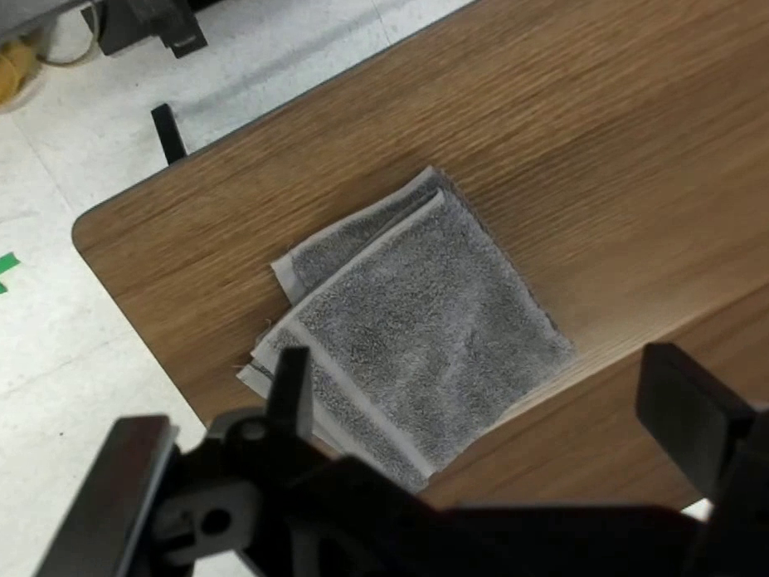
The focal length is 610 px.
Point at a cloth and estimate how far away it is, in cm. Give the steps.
Pixel: (421, 325)
Endpoints: (310, 238), (477, 436)
Size in the image = √((477 - 310)² + (436 - 238)²) = 259 px
Actual size ≈ 18.1 cm
Distance = focal length × actual size / size in the image = 610 × 18.1 / 259 = 42.6 cm
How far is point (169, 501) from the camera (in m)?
0.103
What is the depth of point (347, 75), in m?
0.368
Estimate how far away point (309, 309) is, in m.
0.399
